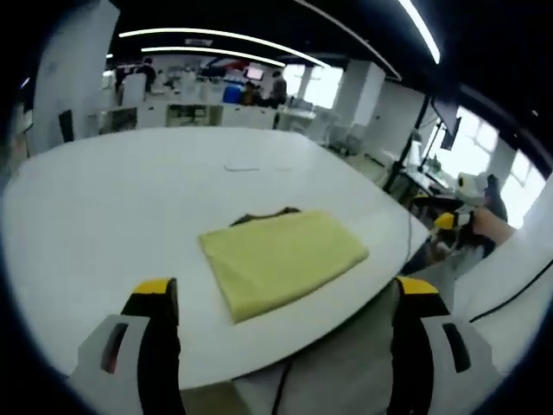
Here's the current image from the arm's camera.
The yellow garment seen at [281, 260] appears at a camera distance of 14 inches.
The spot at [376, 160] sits 187 inches from the camera.
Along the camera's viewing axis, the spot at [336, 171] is 35 inches out.
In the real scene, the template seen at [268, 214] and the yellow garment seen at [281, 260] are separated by 6 inches, point to point.
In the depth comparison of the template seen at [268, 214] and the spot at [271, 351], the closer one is the spot at [271, 351].
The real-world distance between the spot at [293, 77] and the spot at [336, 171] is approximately 318 inches.
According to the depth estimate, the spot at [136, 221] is 13 inches from the camera.
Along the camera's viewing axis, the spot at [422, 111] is 29 inches out.
